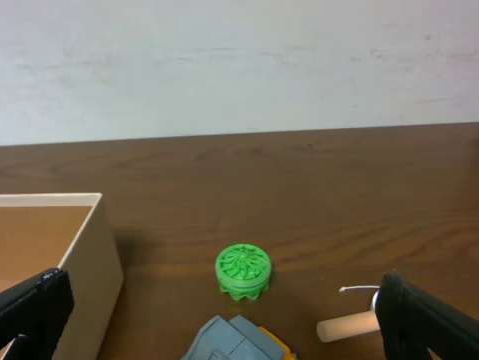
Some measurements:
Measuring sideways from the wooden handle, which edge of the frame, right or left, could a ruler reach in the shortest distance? right
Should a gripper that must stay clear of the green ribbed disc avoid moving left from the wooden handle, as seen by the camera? yes
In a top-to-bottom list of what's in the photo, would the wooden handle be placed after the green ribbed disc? yes
